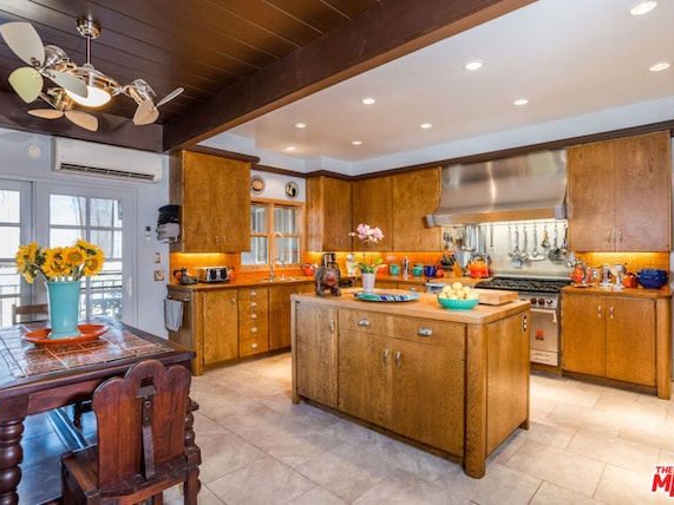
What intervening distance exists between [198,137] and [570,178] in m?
3.93

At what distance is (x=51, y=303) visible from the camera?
2.17 metres

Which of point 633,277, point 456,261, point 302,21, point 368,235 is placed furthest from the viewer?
point 456,261

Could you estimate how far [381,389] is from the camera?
2776 mm

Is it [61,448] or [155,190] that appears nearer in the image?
[61,448]

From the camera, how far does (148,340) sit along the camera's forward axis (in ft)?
7.52

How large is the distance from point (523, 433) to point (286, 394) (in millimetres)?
1983

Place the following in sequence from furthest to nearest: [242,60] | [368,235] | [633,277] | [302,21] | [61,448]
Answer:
[633,277] > [368,235] > [242,60] > [302,21] > [61,448]

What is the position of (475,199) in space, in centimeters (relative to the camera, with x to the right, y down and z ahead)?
(175, -67, 499)

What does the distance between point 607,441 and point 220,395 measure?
3.10 meters

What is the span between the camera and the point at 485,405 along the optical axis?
2.34m

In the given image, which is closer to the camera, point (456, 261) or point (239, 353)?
point (239, 353)

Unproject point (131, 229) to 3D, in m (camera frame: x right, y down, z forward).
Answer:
(-2.32, -0.26, 4.35)

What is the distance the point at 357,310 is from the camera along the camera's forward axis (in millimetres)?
2922

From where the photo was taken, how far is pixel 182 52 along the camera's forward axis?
8.82ft

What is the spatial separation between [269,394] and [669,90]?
4.61 metres

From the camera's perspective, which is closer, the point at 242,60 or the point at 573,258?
the point at 242,60

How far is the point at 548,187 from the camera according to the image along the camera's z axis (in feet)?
14.5

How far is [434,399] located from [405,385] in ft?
0.72

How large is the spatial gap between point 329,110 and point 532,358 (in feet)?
11.2

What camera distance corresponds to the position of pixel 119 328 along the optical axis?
2606 millimetres

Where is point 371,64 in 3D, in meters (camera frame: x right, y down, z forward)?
(0.20, -1.11, 2.31)

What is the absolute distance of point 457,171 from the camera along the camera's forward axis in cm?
523
